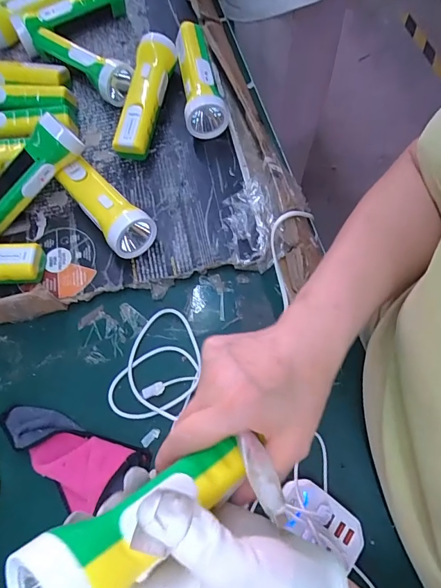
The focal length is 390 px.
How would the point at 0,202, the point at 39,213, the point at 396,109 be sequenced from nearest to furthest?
1. the point at 0,202
2. the point at 39,213
3. the point at 396,109

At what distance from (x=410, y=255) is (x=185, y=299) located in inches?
9.22

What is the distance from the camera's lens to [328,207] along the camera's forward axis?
1.524m

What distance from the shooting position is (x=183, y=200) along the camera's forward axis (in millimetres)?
472

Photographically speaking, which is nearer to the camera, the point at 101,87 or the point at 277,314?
the point at 277,314

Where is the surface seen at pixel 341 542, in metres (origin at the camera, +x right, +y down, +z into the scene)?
(0.098, 0.201, 0.317)

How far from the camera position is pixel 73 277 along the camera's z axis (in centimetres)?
44.3

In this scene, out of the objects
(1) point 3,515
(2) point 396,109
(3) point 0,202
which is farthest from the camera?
(2) point 396,109

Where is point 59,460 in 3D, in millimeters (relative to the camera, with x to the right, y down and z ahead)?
(-150, 155, 363)

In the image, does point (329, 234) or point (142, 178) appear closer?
point (142, 178)

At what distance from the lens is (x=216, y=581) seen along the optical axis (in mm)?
181

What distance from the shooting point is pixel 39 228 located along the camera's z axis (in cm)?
48.0

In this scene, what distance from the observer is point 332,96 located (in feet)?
4.439

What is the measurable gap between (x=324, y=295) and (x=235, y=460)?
13.2 centimetres

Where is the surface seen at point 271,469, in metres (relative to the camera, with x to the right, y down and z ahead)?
(0.032, 0.111, 0.248)

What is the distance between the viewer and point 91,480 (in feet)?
1.148

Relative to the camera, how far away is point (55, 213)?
487 mm

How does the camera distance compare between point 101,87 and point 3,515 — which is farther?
point 101,87

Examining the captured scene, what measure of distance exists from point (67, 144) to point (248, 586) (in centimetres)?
43.9

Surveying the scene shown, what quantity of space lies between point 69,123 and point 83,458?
1.298ft

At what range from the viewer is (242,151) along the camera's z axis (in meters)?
0.499

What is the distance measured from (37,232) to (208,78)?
283 millimetres

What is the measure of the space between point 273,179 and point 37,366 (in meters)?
0.327
